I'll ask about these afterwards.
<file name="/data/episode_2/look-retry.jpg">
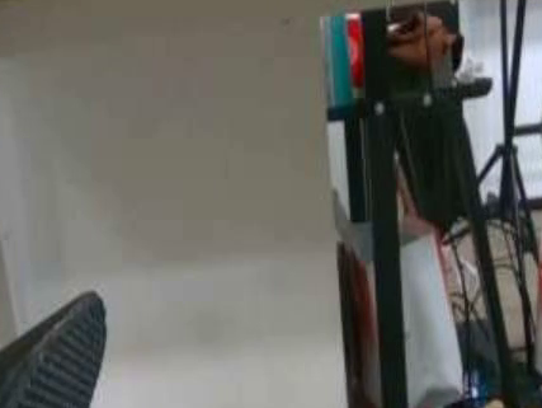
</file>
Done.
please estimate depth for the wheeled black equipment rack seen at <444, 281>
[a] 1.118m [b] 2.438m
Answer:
[a] 1.118m
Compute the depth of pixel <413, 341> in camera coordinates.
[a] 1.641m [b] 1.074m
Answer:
[b] 1.074m
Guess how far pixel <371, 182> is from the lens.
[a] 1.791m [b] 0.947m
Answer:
[b] 0.947m
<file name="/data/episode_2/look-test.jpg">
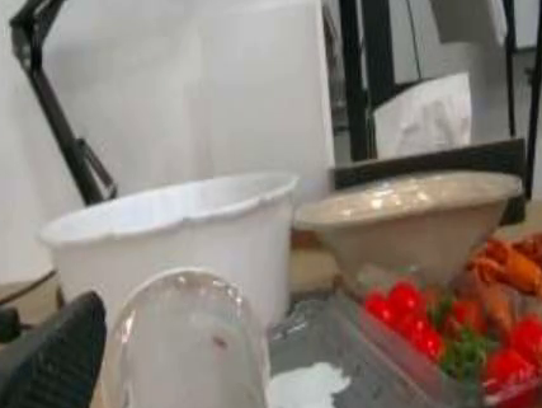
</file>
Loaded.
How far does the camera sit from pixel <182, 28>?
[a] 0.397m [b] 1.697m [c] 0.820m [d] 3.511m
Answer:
[c] 0.820m
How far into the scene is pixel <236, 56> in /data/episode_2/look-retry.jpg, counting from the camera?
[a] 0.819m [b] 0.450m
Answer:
[a] 0.819m
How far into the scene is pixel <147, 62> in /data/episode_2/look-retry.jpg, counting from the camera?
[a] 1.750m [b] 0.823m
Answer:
[b] 0.823m
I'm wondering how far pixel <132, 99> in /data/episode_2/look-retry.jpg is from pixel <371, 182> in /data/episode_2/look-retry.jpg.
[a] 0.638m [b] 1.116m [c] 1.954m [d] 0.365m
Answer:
[d] 0.365m
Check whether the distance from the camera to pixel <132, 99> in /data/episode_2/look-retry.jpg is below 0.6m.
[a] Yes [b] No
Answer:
[b] No
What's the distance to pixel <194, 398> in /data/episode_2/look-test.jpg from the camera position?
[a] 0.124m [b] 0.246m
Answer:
[b] 0.246m
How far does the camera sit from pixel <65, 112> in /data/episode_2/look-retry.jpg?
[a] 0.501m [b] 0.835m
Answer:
[b] 0.835m
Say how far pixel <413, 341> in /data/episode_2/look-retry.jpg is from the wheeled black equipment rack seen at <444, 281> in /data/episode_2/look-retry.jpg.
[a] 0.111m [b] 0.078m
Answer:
[a] 0.111m
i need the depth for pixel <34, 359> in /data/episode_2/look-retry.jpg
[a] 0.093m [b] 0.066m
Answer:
[a] 0.093m
